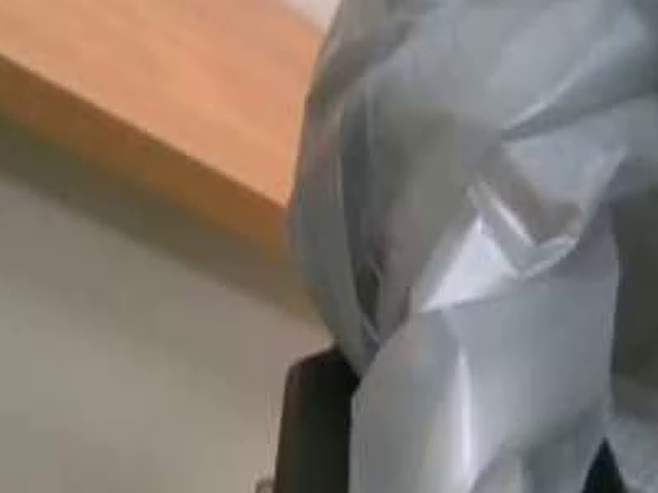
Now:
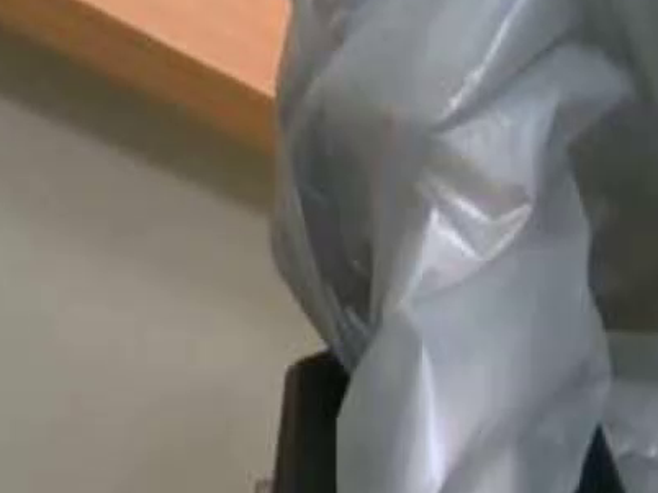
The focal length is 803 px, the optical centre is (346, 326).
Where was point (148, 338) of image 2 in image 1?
[1, 345]
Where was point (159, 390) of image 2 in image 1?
[14, 401]
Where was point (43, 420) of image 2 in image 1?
out of view
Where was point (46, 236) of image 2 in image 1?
out of view
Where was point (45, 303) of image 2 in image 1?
out of view
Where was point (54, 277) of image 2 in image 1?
out of view
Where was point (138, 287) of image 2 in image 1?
out of view
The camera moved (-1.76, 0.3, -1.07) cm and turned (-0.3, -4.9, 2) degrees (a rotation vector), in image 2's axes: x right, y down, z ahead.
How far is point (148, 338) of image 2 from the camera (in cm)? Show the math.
In image 1: (1, 345)
Lens distortion: small
With the camera's turn undone = (1, 345) rotated by (0.3, 4.9, -2) degrees = (80, 351)
Disparity in x = 80 - 148 = -68 px
Pixels from centre = 80 - 346 = -266 px
Depth = (focal length × move right - pixels from centre × move ahead) / disparity = (803 × (-1.76) - (-266) × (-1.07)) / (-68) = (-1413.28 - 284.62) / (-68) = -1697.9 / (-68) = 25.0 cm
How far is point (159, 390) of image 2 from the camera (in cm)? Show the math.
In image 1: (14, 401)
Lens distortion: small, but non-square pixels can throw off triangulation
Estimated depth ≈ 25.5 cm
